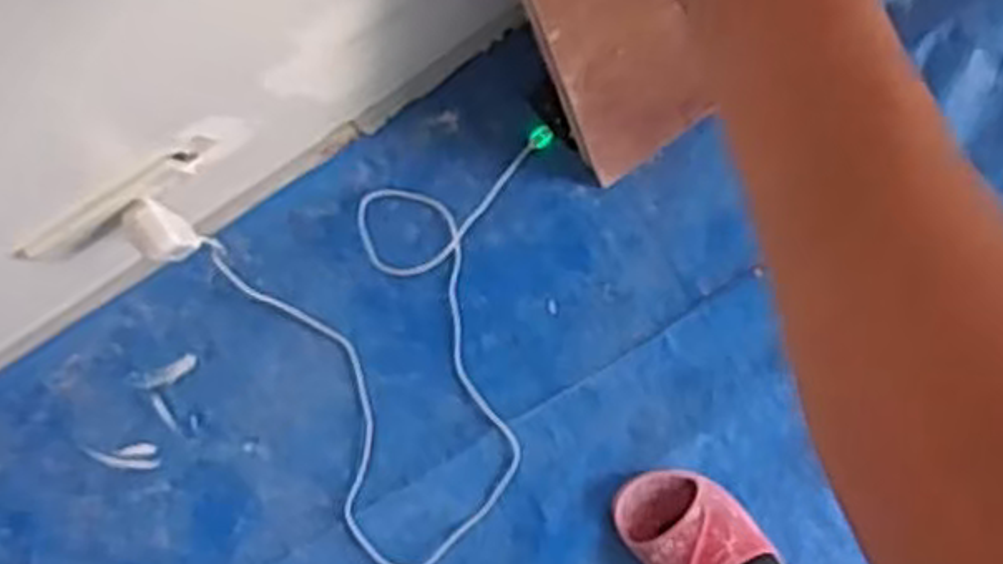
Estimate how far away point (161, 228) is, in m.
0.851
